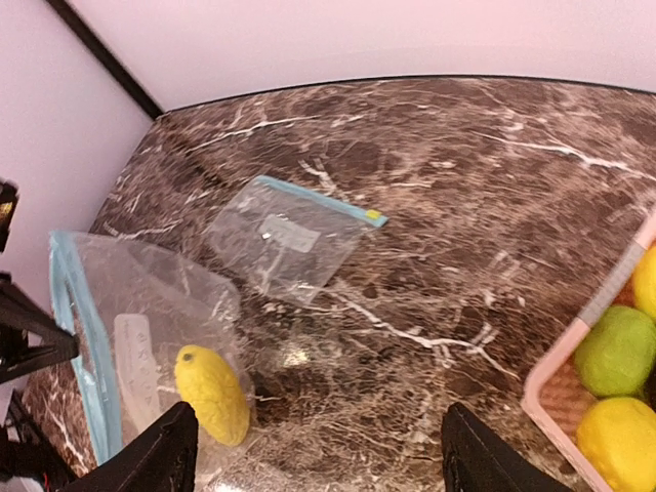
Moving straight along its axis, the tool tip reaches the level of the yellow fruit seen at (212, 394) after 11.4 cm.
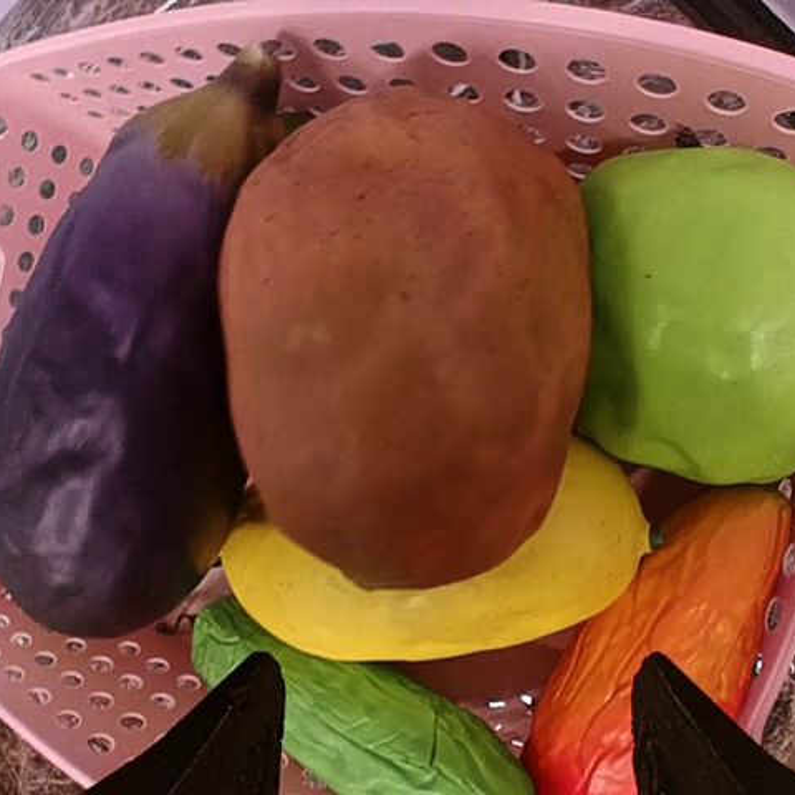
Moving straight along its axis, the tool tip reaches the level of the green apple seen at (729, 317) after 2.9 cm.
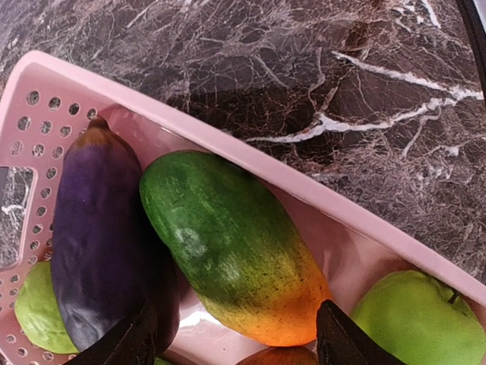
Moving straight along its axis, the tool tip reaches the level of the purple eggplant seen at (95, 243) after 2.1 cm.
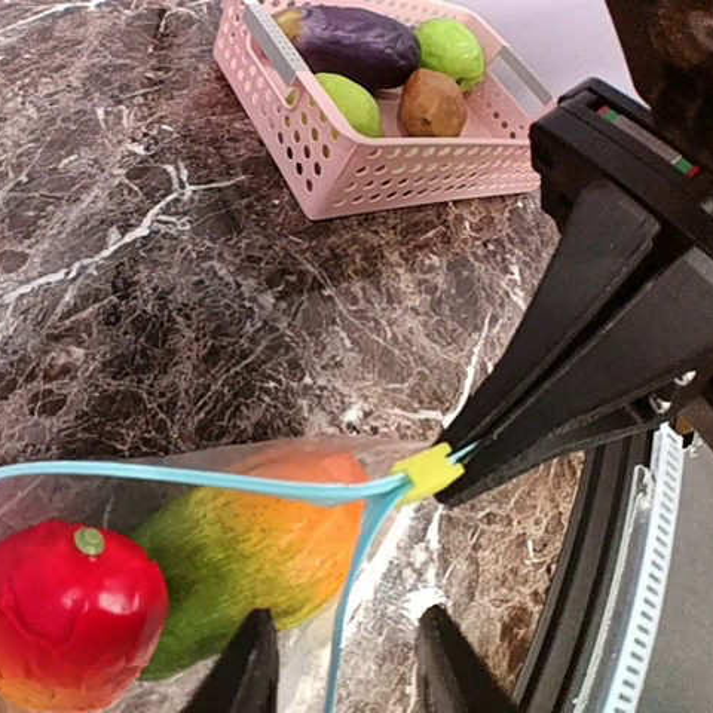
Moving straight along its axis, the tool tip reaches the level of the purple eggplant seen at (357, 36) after 36.3 cm.
